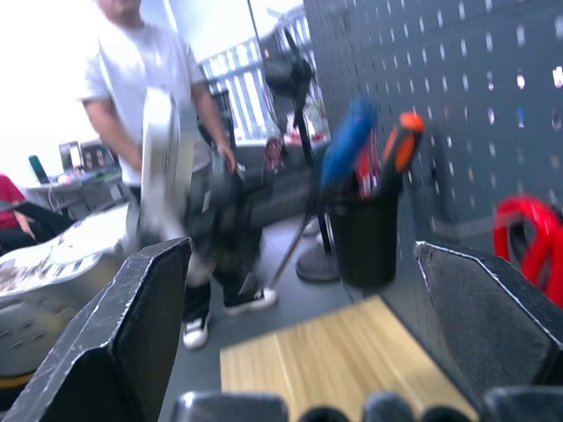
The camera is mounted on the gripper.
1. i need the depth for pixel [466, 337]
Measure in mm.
80 millimeters
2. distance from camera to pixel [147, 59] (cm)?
108.8 centimeters
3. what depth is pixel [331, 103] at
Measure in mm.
583 millimeters
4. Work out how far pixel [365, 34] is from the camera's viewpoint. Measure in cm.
41.0 centimeters
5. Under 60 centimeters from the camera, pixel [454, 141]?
yes
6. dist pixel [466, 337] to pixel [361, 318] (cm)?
49.2 centimeters
